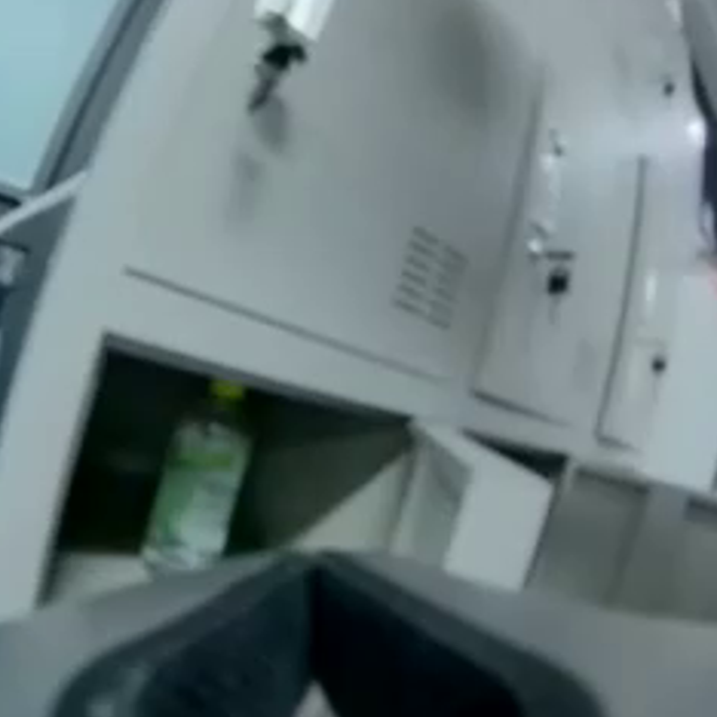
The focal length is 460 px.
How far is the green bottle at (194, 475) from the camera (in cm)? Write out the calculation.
True size ≈ 6.8 cm
Edges: (164, 467), (241, 488)
Size in pixels = √((241 - 164)² + (488 - 467)²) = 80 px
Depth = focal length · true size / size in pixels = 460 · 6.8 / 80 = 39.1 cm
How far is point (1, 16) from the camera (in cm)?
73.8
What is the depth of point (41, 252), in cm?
78.6
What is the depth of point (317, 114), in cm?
26.8
